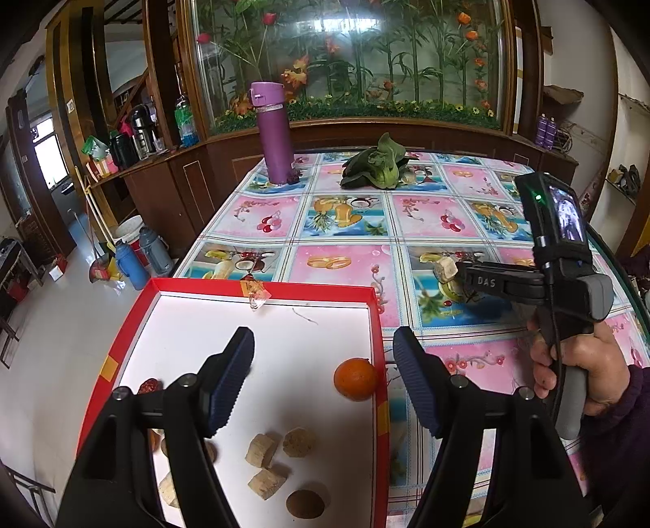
- Is the distance from the camera to the surface at [172, 125] greater than the distance to the tray located at [268, 291]?
A. Yes B. No
- A
- Q: distance between the surface at [327, 210] and the tray located at [268, 291]?
A. 10 centimetres B. 20 centimetres
- B
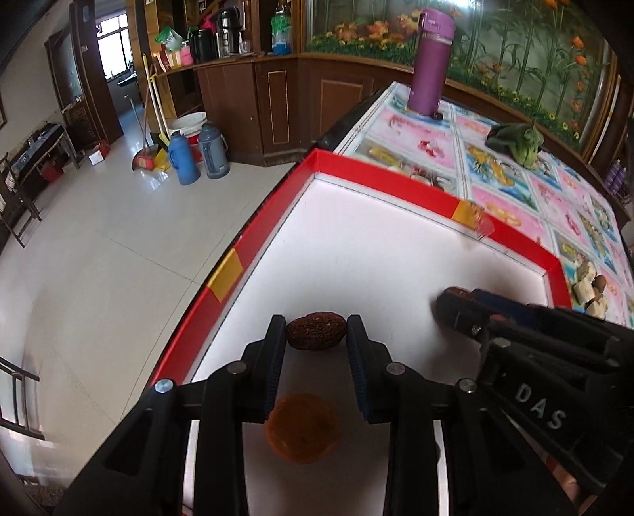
- Is the distance from the camera to the red-rimmed tray located at [420, 187] greater than the distance to the wrinkled dried red date located at [316, 330]?
A. Yes B. No
- A
- Q: distance between the wrinkled dried red date located at [316, 330] and the orange fruit located at [303, 429]?
A. 5 centimetres B. 3 centimetres
- A
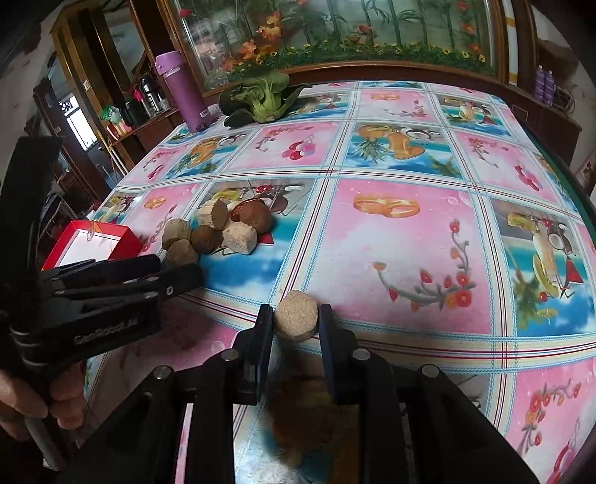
- Is the distance from the camera to the patterned tablecloth located at [410, 242] greater than the distance to the beige chunk located at [297, 320]?
A. Yes B. No
- A
- Q: distance between the beige chunk located at [297, 320] and the patterned tablecloth located at [410, 242]?
A. 9 centimetres B. 15 centimetres
- A
